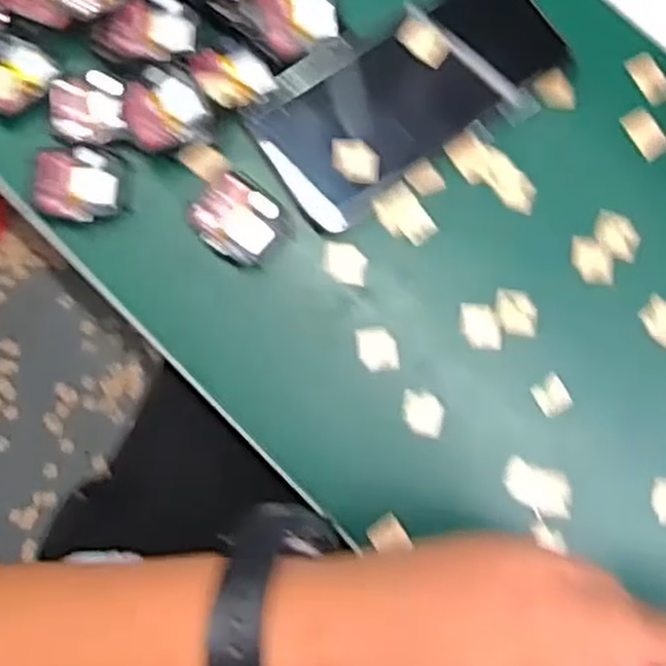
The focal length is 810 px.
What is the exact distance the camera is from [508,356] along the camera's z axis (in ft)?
1.31

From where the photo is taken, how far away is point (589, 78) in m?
0.41

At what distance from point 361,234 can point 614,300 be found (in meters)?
0.13

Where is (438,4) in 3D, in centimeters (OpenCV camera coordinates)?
(5.5, -17.2, 40.5)

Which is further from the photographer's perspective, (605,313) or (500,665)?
(605,313)

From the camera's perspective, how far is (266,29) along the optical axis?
15.58 inches

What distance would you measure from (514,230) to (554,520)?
14.3 centimetres

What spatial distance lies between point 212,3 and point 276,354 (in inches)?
7.09

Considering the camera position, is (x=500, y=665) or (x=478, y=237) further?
(x=478, y=237)

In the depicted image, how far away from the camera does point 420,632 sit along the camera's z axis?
26.4cm

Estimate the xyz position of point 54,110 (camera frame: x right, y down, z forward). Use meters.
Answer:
(-0.143, -0.116, 0.420)

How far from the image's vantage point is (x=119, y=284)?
415 millimetres

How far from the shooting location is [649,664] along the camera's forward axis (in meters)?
0.27

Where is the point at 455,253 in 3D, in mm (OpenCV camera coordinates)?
(64, -41, 409)

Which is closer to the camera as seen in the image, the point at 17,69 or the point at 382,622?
the point at 382,622

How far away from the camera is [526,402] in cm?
39.6

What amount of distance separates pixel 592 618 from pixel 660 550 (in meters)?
0.14

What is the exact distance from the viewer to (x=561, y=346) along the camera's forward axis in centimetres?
40.0

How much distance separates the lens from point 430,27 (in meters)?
0.41

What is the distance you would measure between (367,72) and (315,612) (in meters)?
0.27

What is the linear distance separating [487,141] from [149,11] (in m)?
0.18
